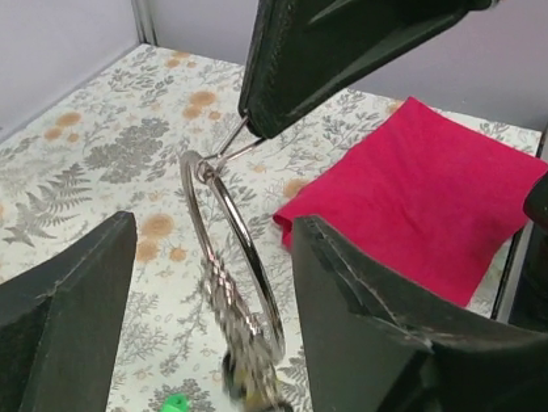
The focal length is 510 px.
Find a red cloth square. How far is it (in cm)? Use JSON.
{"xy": [428, 193], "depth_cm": 59.2}
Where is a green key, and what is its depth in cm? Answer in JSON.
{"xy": [175, 407], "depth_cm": 44.8}
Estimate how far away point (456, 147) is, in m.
0.647
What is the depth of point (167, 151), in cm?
73.6
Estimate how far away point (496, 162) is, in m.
0.620
